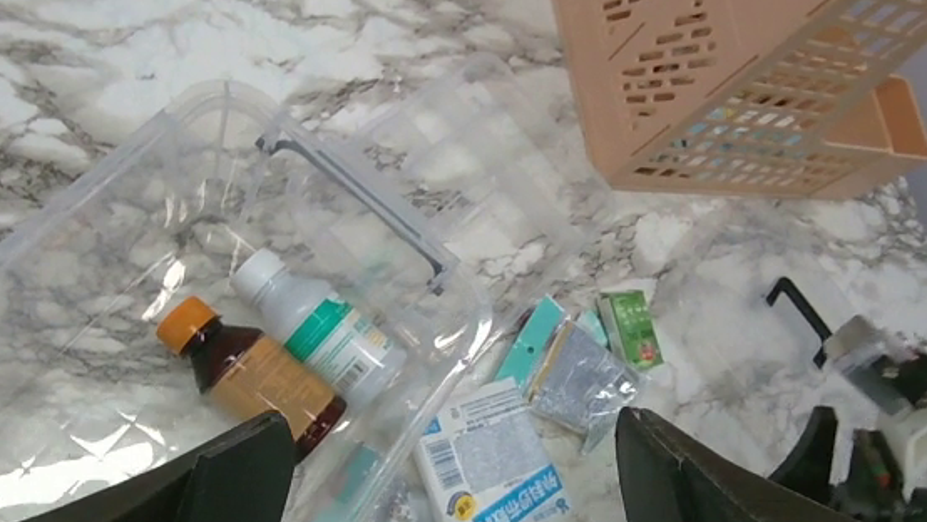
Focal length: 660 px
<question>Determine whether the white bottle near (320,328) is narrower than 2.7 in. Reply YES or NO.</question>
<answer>YES</answer>
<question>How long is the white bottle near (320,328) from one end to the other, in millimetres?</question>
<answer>Roughly 100 mm at its longest.</answer>
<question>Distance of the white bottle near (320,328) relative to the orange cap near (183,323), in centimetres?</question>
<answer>Around 6.7 cm.</answer>
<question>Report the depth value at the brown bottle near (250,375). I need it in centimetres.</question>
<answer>Roughly 32.4 cm from the viewpoint.</answer>
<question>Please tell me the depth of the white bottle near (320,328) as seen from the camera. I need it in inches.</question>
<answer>That's 13.6 in.</answer>
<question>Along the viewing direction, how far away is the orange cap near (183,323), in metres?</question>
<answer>Around 0.326 m.</answer>
